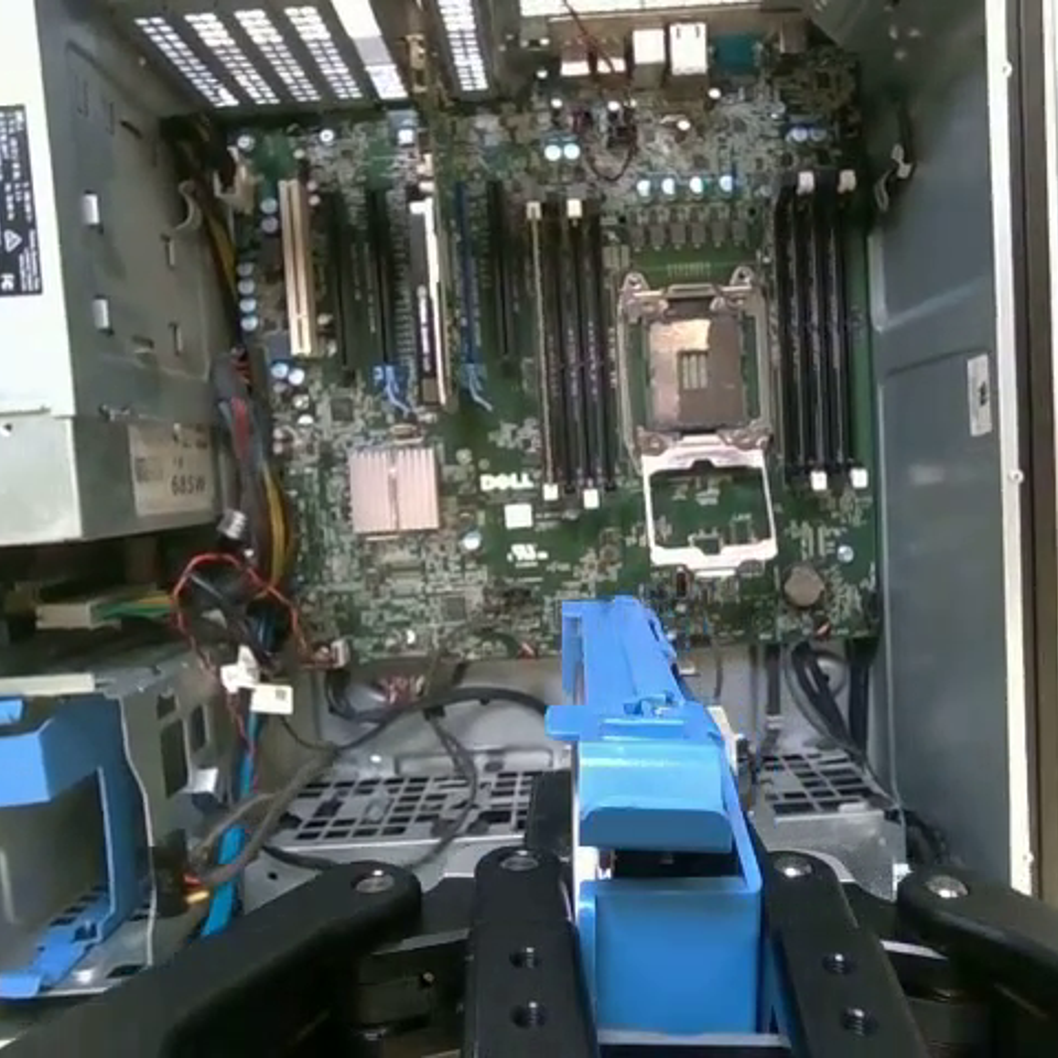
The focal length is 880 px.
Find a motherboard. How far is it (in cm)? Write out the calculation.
Position in the image: (554, 325)
Edge pixels: (262, 376), (868, 340)
Span in the image = √((868 - 262)² + (376 - 340)²) = 607 px
True span ≈ 31.4 cm
Depth = focal length × true span / span in the image = 880 × 31.4 / 607 = 45.5 cm
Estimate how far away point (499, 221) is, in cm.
44.5
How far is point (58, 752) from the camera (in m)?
0.338
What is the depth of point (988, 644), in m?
0.334
